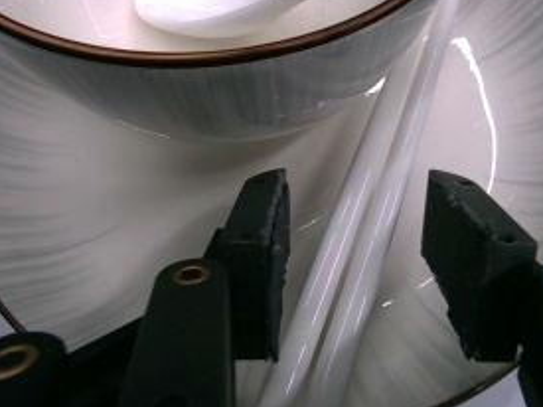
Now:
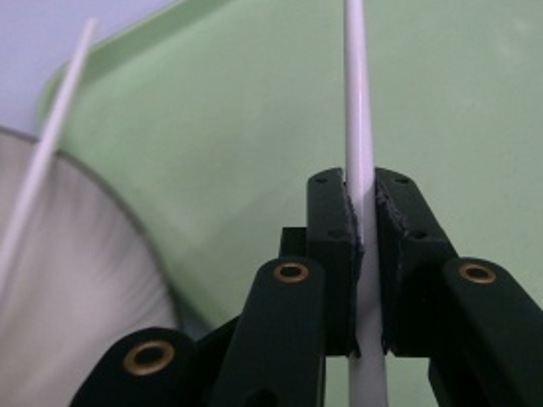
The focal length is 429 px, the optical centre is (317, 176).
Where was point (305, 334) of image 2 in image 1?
on the gripper
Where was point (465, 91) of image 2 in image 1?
out of view
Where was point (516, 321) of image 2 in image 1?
on the gripper
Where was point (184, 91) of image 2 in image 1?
out of view
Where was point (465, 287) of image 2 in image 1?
on the gripper
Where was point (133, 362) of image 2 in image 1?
on the gripper
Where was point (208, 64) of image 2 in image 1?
out of view
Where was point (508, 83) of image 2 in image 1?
out of view
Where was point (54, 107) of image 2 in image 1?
out of view
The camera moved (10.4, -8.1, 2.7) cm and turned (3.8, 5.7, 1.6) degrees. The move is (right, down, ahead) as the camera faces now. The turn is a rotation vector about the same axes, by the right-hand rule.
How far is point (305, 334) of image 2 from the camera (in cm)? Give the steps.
In image 1: it moves with the camera, so can't triangulate
Depth ≈ 5.7 cm
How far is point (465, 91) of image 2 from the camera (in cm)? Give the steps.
In image 1: out of view, so can't triangulate
Depth ≈ 21.3 cm
